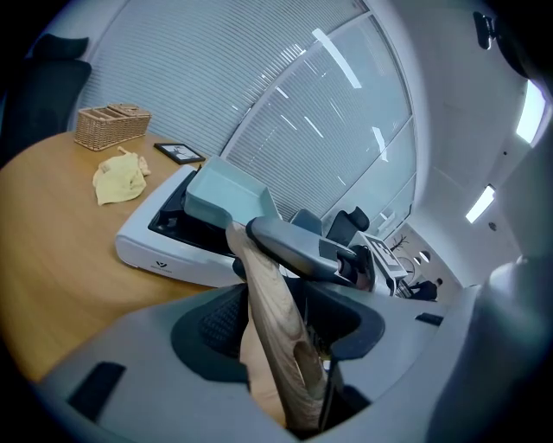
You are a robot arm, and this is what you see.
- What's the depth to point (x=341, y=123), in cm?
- Depth: 73.3 centimeters.
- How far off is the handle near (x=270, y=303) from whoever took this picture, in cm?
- Around 6.9 centimeters.
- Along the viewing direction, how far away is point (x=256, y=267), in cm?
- 8.5 centimeters or so.
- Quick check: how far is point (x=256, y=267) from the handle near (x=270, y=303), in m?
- I'd say 0.025 meters.
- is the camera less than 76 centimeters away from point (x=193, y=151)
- Yep
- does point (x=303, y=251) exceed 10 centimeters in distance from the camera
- Nope
